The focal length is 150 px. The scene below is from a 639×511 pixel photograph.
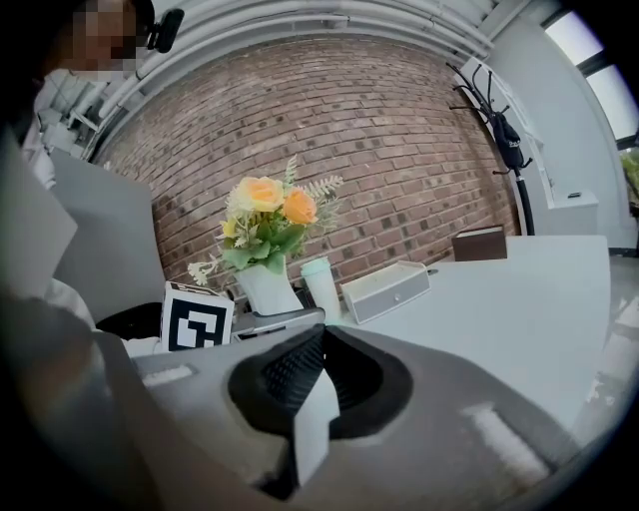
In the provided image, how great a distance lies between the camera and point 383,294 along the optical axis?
380mm

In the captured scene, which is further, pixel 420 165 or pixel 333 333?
pixel 420 165

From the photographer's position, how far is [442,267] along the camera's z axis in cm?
50.1

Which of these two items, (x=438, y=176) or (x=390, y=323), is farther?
(x=438, y=176)

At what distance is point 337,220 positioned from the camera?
577 mm

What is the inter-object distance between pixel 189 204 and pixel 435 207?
114.1cm

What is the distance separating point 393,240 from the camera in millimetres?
596

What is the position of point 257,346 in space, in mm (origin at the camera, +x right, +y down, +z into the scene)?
(-33, 48, 65)

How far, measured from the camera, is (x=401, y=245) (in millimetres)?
600

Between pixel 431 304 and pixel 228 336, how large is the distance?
0.44 metres

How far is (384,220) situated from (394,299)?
1.120 ft

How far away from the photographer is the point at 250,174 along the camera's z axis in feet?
1.79

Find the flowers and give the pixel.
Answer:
(268, 211)

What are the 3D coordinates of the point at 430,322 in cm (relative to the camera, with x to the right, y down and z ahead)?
(24.5, 16.0, 27.8)

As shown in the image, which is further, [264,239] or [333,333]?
[264,239]

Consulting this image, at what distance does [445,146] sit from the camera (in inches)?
23.51

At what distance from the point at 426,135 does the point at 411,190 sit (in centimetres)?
37.9

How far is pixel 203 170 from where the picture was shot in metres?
0.53
